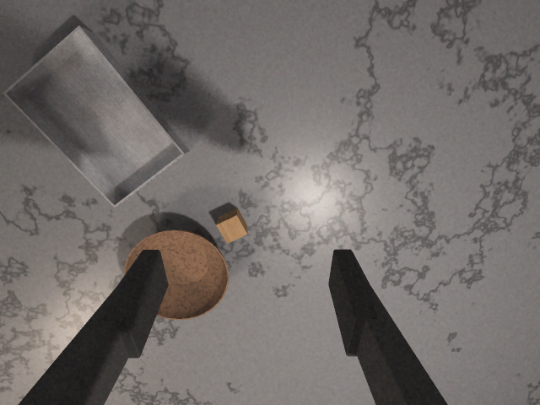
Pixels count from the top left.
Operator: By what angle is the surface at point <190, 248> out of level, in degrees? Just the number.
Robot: 1
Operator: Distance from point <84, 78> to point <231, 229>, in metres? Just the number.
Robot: 0.189
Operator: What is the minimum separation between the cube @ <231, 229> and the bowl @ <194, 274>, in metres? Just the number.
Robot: 0.010
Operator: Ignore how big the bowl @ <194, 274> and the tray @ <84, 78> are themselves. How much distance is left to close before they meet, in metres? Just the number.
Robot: 0.039
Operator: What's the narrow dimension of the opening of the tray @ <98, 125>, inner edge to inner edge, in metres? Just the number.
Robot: 0.081
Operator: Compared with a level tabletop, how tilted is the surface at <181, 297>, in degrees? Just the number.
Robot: 42
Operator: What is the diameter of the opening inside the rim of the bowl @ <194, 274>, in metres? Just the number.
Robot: 0.100
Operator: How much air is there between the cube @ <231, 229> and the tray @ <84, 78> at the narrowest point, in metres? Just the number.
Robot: 0.071
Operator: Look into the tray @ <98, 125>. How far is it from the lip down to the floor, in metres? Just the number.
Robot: 0.023
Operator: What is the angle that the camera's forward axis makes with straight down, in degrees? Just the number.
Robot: 18
